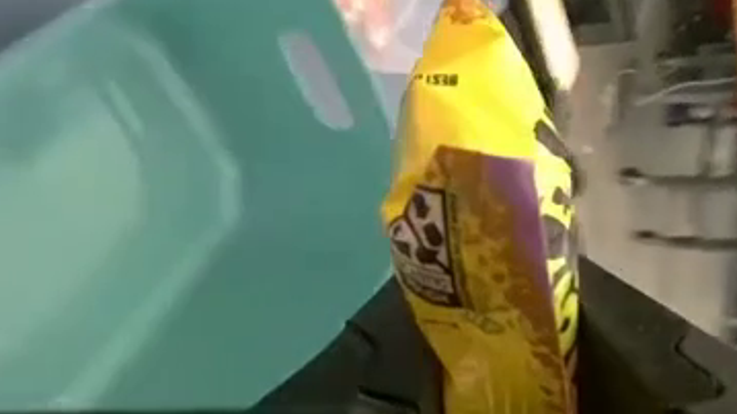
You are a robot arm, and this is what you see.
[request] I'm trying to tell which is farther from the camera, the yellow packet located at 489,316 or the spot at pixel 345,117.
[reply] The spot at pixel 345,117.
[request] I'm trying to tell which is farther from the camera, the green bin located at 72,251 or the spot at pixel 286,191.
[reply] The spot at pixel 286,191.
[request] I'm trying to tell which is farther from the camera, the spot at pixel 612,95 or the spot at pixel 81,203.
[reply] The spot at pixel 612,95.
